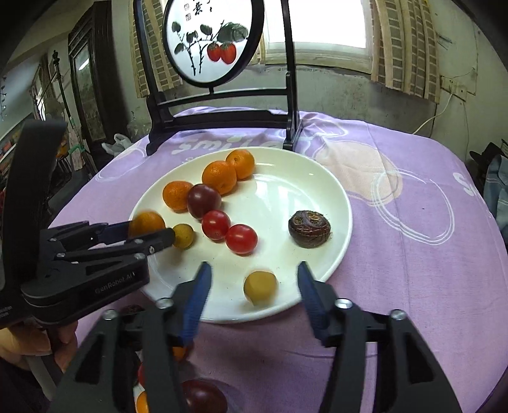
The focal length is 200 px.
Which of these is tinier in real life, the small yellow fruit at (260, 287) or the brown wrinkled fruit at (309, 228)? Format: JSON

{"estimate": "small yellow fruit"}

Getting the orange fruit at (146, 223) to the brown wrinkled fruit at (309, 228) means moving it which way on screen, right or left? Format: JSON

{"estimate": "right"}

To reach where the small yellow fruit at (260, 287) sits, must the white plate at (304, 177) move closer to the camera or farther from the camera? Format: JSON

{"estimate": "closer"}

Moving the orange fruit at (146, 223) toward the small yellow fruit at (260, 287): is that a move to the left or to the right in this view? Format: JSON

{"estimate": "right"}

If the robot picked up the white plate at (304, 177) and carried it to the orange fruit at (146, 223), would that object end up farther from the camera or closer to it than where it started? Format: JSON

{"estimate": "closer"}

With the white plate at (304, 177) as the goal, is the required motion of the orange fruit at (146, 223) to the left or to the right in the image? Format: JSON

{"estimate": "right"}

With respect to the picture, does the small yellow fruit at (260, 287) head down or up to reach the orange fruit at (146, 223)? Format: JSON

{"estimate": "up"}

